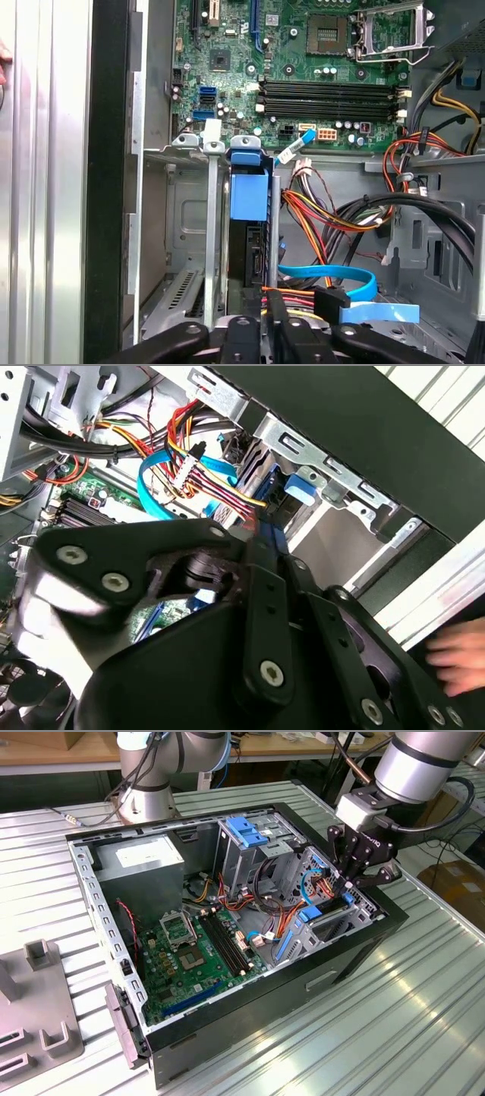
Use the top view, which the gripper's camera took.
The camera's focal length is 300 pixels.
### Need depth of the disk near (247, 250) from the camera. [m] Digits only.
0.176

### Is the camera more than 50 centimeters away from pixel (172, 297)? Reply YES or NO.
NO

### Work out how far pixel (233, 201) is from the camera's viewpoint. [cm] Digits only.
17.0

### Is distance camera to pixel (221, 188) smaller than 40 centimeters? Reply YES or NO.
YES

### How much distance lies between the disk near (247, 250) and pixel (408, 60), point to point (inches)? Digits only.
10.1

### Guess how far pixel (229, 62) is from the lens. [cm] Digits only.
30.8

